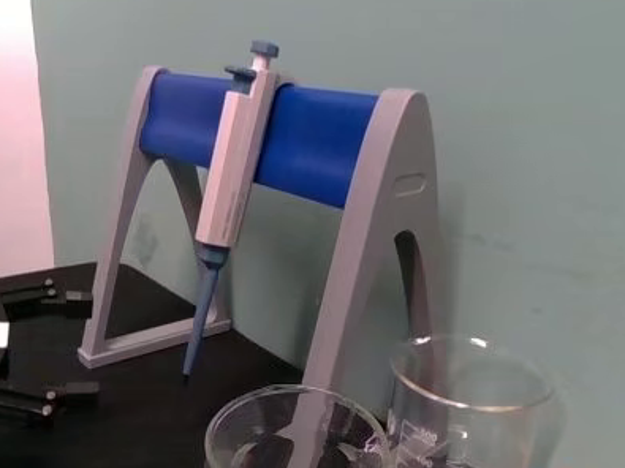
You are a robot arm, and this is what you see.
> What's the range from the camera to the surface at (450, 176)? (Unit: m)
It's about 0.446 m away.
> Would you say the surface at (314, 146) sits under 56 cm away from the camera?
yes
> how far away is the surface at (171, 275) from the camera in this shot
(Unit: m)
The camera is 0.772 m from the surface at (171, 275).
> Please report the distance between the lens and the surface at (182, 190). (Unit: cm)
Somewhere near 60.1 cm.
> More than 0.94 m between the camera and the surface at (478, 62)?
no
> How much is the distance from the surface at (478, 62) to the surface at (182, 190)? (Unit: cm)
About 30.4 cm.
